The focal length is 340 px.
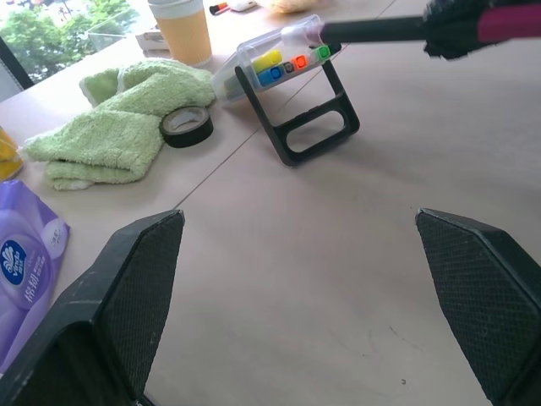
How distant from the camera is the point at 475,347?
73 mm

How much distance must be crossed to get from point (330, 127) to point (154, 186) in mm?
169

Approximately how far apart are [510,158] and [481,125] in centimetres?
4.6

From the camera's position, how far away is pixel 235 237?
0.773ft

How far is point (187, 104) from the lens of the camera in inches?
13.61

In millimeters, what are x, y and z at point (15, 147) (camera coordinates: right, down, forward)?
(-253, -56, 325)

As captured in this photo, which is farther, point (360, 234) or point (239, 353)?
point (360, 234)

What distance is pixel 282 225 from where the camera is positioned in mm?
237

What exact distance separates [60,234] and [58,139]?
11.5cm

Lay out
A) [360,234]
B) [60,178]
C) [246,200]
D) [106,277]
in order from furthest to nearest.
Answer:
1. [60,178]
2. [246,200]
3. [360,234]
4. [106,277]

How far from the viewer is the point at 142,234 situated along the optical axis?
75 mm

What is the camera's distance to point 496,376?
66mm

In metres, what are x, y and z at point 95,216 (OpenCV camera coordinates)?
(-0.147, 0.010, 0.277)

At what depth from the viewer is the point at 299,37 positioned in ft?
0.771

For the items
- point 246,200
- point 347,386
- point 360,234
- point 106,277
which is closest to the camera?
point 106,277

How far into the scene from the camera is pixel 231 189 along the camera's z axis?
0.277 m

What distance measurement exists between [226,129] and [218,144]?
0.95 inches

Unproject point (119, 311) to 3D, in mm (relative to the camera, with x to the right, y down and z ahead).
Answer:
(-28, 20, 61)

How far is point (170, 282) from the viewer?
0.285 feet

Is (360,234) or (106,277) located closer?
(106,277)

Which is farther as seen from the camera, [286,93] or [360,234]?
[286,93]

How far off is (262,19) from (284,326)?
52.4 cm

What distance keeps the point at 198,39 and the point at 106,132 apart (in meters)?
0.210
